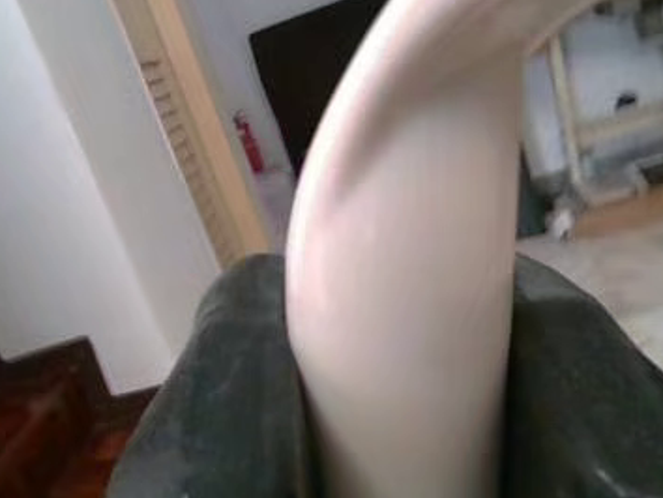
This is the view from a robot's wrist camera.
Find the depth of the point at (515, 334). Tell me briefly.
From where the picture was taken, the point at (515, 334) is about 2.8 in away.
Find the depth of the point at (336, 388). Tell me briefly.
From where the picture was taken, the point at (336, 388) is about 2.5 in away.
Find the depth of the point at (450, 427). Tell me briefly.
From where the picture was taken, the point at (450, 427) is about 2.6 in away.
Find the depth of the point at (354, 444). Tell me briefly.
From where the picture was taken, the point at (354, 444) is about 2.6 in away.
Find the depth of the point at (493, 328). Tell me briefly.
From where the picture was taken, the point at (493, 328) is about 2.5 in away.
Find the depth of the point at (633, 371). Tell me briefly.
From where the picture was taken, the point at (633, 371) is about 2.6 in away.
